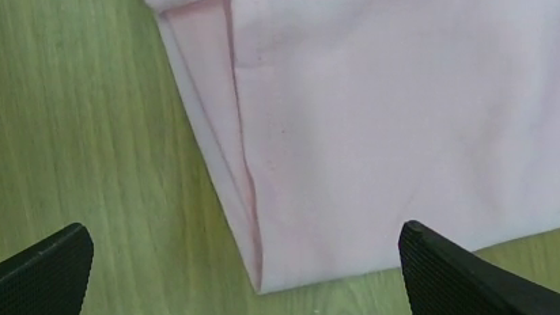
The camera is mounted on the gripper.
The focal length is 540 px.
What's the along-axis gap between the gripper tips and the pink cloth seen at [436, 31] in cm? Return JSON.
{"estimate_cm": 12.1}

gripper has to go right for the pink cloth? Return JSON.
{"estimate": true}

